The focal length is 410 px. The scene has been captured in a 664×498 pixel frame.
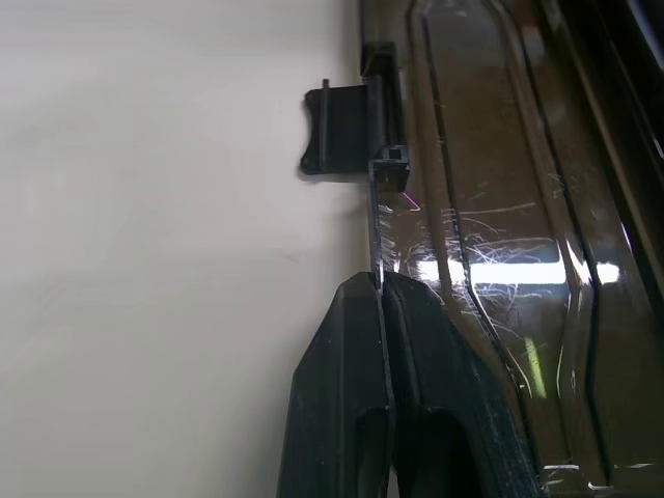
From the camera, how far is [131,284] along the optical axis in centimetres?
10.5

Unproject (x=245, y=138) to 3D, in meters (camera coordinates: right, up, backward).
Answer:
(-0.027, 0.035, -0.126)

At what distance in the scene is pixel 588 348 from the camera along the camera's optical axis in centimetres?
9.5

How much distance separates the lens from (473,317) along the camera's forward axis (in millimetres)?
102

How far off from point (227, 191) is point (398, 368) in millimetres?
76

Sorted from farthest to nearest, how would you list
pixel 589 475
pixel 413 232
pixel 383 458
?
pixel 413 232, pixel 589 475, pixel 383 458

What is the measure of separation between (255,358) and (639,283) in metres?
0.098

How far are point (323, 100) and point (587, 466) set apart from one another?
0.118 m

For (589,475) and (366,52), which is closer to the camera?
(589,475)

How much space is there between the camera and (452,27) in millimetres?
140

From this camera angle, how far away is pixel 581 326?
0.321 feet

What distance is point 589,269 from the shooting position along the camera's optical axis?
105 millimetres

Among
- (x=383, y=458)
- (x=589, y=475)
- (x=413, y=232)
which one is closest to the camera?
(x=383, y=458)

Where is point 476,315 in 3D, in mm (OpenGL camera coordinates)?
(36, -16, -102)

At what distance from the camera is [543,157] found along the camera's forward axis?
4.67 inches

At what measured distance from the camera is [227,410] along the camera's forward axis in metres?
0.092

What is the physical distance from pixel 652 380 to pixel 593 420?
0.69 inches

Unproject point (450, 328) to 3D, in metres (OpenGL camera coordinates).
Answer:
(0.023, -0.015, -0.078)

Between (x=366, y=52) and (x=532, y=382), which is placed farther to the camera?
(x=366, y=52)

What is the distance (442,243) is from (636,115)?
7.1 cm

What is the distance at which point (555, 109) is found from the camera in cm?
12.5

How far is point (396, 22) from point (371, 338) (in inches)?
4.79
